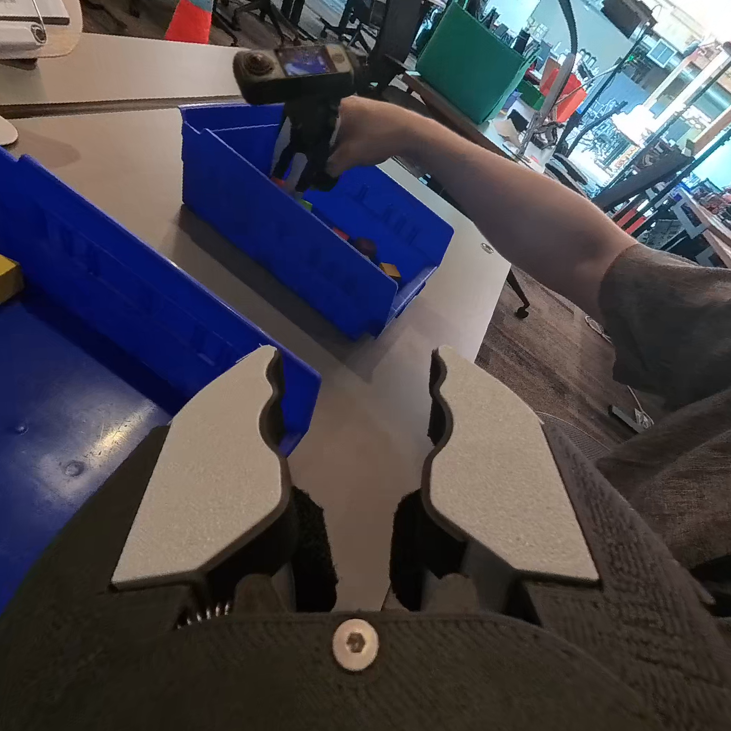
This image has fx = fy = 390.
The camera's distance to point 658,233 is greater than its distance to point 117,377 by 138.7 inches.
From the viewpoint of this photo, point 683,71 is 186.2 inches away.
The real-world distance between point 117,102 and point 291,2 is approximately 176.5 inches.
